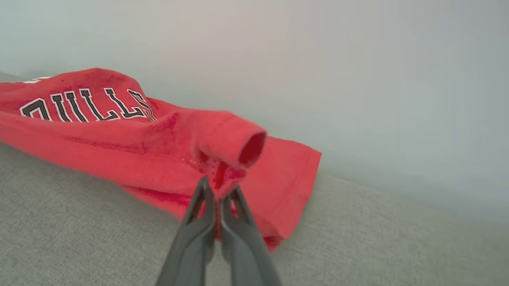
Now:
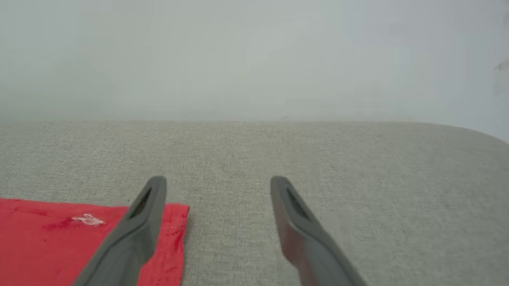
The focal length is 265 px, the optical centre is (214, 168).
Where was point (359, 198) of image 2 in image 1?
out of view
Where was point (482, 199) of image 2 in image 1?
out of view
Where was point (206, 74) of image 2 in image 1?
[335, 107]
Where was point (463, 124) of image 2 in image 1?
out of view
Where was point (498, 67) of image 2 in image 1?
out of view
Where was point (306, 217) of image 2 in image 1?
on the gripper
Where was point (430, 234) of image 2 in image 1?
out of view
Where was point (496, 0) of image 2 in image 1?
out of view
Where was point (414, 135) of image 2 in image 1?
out of view
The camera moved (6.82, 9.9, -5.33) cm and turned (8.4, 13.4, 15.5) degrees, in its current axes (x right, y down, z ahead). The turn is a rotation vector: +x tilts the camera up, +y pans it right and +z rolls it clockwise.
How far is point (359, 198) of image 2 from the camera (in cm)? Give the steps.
In image 1: out of view, so can't triangulate
Depth ≈ 21.3 cm
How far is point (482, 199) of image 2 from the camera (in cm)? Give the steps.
In image 1: out of view, so can't triangulate
Depth ≈ 21.2 cm
